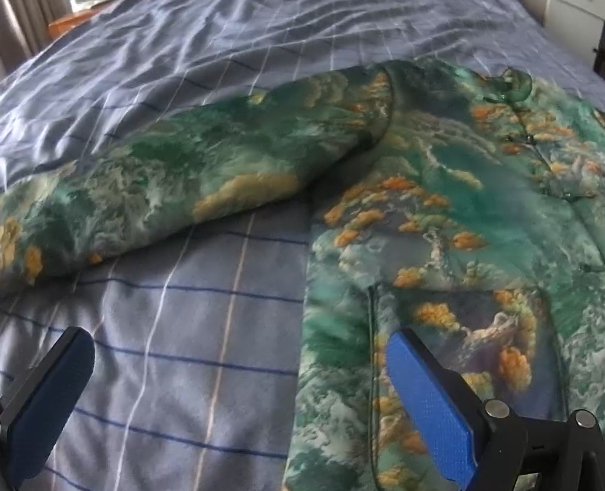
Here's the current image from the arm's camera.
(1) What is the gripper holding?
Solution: The gripper isn't holding anything; its fingers are apart.
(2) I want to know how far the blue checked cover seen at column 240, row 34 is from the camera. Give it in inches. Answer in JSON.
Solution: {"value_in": 23.6}
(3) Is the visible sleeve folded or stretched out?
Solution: Stretched out to the side
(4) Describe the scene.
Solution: A green patterned jacket with orange and yellow details lies on a bed with a blue-grey checked cover. Two gripper fingers with blue pads show at the bottom of the view. Part of a curtain and some furniture can be seen at the top edges.
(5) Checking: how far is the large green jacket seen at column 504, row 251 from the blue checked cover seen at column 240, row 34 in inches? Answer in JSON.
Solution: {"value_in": 23.4}
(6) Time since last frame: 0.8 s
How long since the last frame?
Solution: 0.8 s
